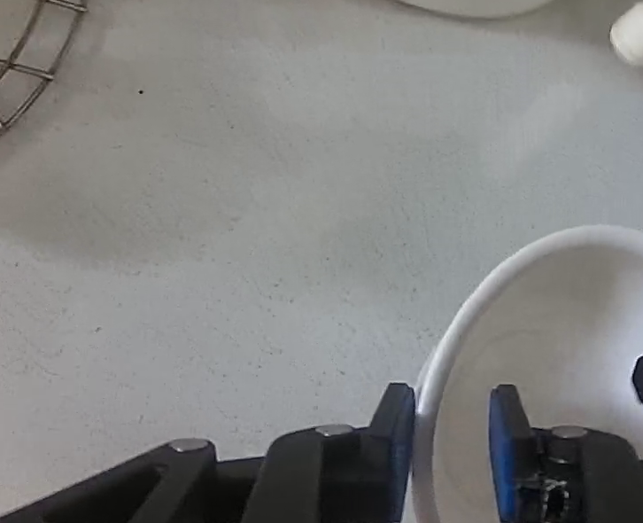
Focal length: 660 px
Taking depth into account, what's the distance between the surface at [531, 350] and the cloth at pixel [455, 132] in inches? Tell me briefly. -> I can't find the cloth in this picture.
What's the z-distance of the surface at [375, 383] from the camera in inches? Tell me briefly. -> The surface at [375, 383] sits 9.1 inches from the camera.
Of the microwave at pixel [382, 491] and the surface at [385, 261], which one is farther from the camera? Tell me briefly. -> I can't see the microwave here.
